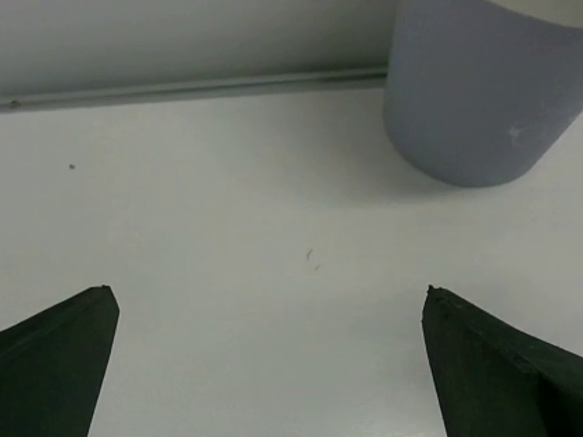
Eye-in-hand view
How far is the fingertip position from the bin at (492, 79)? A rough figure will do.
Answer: 0.37 m
